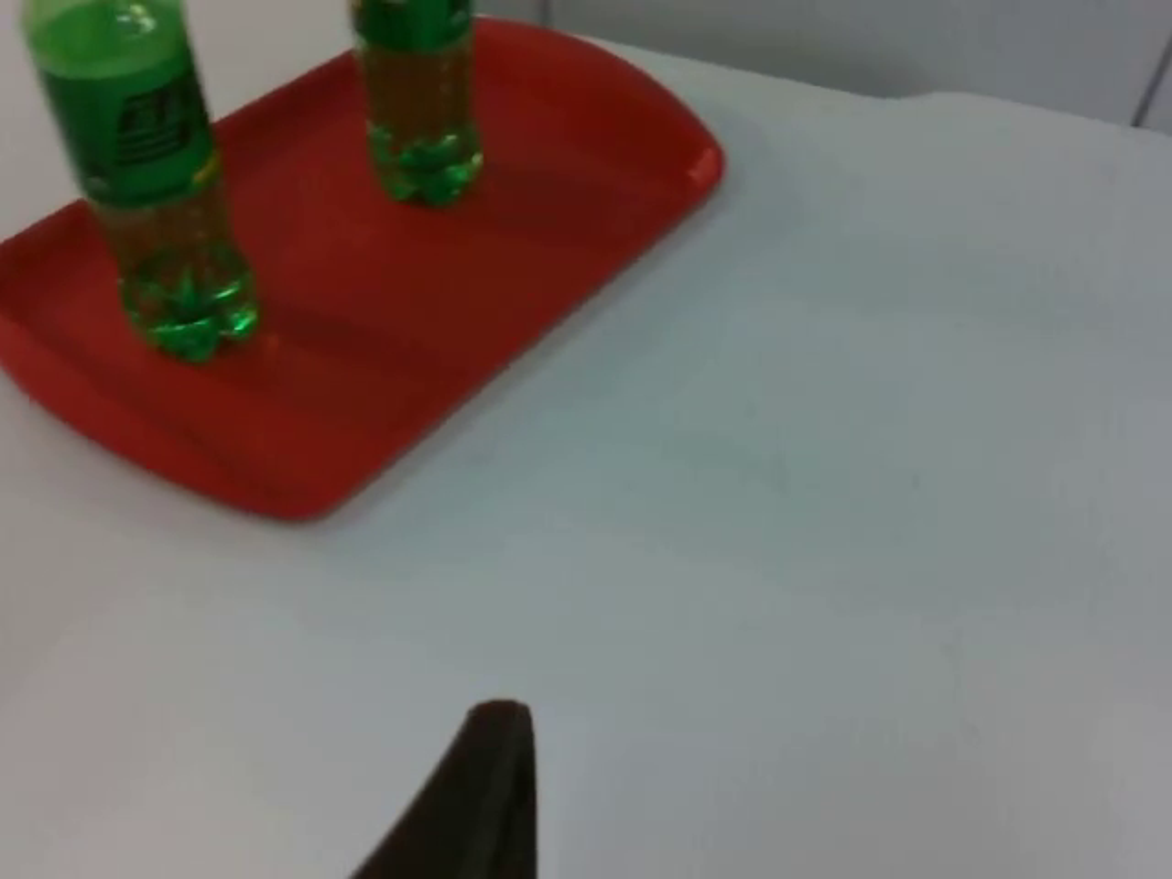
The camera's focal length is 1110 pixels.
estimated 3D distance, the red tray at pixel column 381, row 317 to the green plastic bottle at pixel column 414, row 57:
5.1 inches
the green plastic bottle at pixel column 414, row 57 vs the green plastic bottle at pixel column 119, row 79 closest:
The green plastic bottle at pixel column 119, row 79
